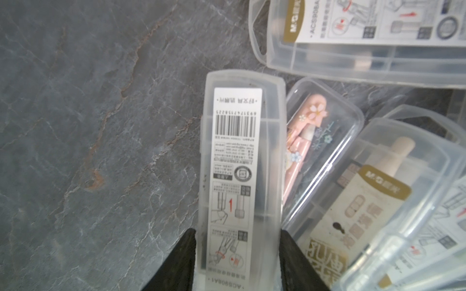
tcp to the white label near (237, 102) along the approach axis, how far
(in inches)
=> ~0.5in
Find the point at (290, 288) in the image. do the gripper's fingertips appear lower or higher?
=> higher
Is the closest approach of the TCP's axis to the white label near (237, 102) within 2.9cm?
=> no
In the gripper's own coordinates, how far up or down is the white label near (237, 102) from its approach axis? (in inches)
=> up 2.8in
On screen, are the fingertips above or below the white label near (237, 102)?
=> below
